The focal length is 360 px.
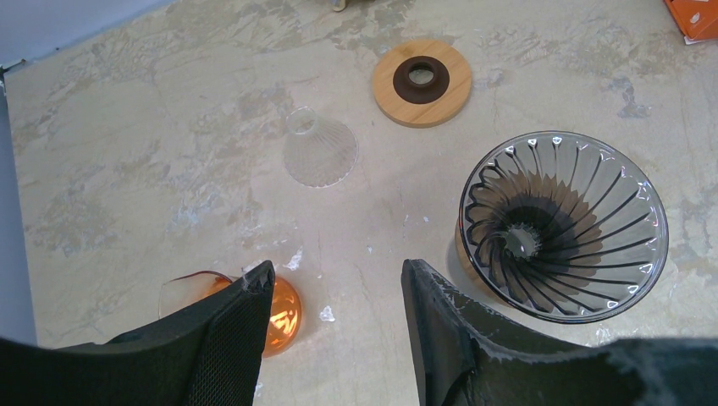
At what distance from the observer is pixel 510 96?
0.44 m

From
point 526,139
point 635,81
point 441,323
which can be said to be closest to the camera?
point 441,323

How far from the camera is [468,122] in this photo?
436mm

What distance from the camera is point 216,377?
0.08 meters

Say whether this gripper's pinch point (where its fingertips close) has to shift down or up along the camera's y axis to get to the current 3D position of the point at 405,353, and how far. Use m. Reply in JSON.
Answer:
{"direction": "down", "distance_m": 0.127}

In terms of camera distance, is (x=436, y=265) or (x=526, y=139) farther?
(x=436, y=265)

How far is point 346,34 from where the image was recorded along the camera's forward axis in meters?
0.49

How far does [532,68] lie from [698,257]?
10.62 inches

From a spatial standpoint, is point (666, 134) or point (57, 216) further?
point (57, 216)

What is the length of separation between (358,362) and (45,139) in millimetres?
533

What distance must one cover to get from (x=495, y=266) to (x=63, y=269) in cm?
51.5

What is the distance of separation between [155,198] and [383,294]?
31.5cm

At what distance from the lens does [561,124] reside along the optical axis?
1.381 feet

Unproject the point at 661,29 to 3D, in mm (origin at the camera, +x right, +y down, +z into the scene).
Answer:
(361, -215, 437)

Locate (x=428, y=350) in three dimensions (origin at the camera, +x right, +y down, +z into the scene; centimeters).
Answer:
(2.0, 4.4, 11.1)

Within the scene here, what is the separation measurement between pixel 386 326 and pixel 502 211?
197 mm

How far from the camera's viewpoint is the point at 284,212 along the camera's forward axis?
43.5cm

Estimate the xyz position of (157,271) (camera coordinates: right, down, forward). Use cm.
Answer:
(-24.9, 7.8, 43.5)

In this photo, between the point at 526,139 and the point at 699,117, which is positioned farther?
the point at 699,117

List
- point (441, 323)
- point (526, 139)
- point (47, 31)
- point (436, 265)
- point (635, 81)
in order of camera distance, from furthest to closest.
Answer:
point (47, 31) → point (635, 81) → point (436, 265) → point (526, 139) → point (441, 323)

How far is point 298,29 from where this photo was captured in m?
0.51

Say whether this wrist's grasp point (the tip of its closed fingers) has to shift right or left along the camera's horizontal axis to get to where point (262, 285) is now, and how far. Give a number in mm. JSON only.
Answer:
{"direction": "left", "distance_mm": 27}

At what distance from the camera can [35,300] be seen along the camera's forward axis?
17.53 inches

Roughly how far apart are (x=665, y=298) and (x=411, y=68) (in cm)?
36.8

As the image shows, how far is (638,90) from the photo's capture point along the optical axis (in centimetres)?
42.0

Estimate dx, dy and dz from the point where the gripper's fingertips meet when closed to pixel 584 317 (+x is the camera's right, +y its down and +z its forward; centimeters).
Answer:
(12.0, 3.2, 3.6)

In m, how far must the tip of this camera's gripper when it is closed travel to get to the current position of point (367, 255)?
0.26
